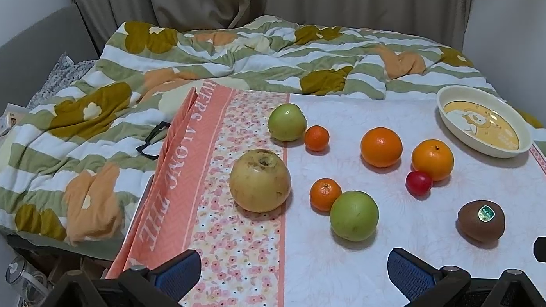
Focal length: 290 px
In real life, the one that is shorter in length out of the round green apple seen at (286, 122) and the small red fruit seen at (418, 182) is the small red fruit.
Moving the small red fruit seen at (418, 182) over to the round green apple requires a horizontal shift in the frame to the left.
In this photo, the way the round green apple must go, left or right, to reach the plate seen at (477, 116) is right.
The way the plate seen at (477, 116) must go, vertically in the frame, to land at the small red fruit seen at (418, 182) is down.
In image terms, the vertical direction the small red fruit seen at (418, 182) must move to reach the round green apple is up.
